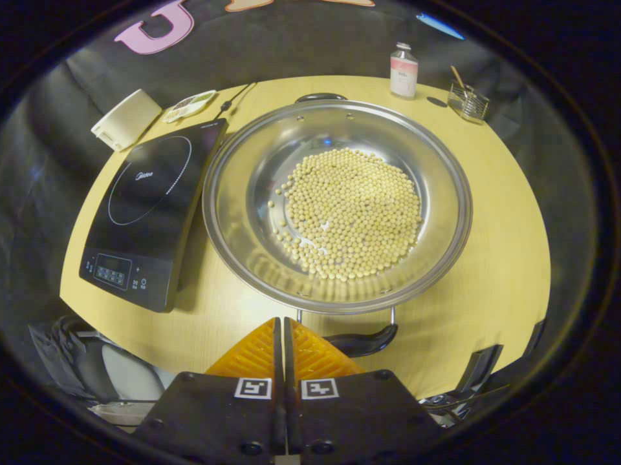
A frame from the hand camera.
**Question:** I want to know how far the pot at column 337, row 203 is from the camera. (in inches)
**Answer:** I'd say 9.9 in.

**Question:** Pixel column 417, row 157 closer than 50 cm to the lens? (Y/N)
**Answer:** Y

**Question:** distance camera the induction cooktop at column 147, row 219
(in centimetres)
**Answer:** Somewhere near 21.8 cm.

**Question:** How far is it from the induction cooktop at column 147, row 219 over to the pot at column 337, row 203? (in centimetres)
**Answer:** About 25.8 cm, straight-line.

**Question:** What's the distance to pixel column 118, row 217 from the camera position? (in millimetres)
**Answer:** It's roughly 226 mm from the lens.

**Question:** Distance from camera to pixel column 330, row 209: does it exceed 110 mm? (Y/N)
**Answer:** Y

